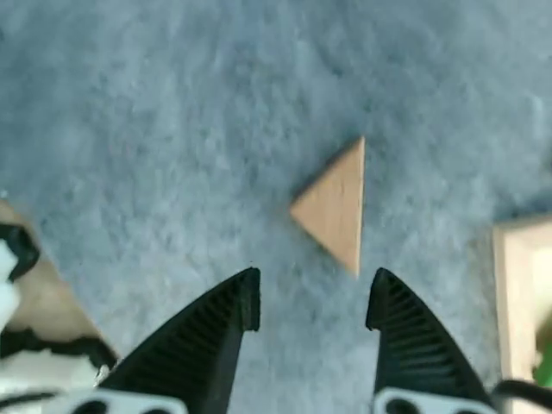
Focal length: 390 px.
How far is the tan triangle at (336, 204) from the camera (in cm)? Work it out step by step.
True span ≈ 2.3 cm
Edges: (293, 203), (361, 206)
Span in the image = √((361 - 293)² + (206 - 203)²) = 68 px
Distance = focal length · true span / span in the image = 390 · 2.3 / 68 = 13.2 cm
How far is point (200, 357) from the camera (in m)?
0.089
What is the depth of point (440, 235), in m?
0.142
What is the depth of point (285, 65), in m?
0.123
